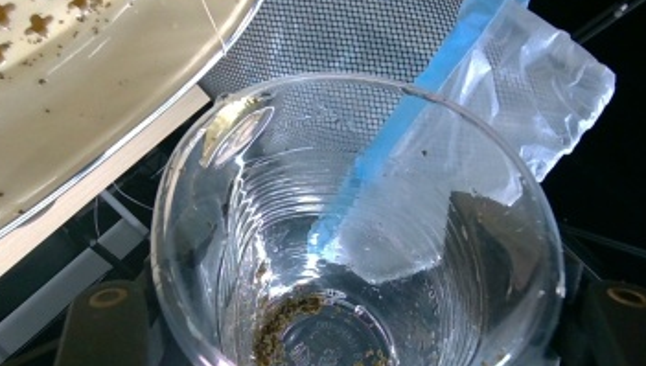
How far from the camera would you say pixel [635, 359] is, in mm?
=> roughly 52 millimetres
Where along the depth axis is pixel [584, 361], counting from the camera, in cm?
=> roughly 6.4 centimetres
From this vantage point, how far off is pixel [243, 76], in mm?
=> roughly 289 millimetres
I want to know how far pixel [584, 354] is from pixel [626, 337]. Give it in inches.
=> roughly 0.4 inches
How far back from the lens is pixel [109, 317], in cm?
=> roughly 5.7 centimetres
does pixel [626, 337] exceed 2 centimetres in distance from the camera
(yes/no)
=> yes
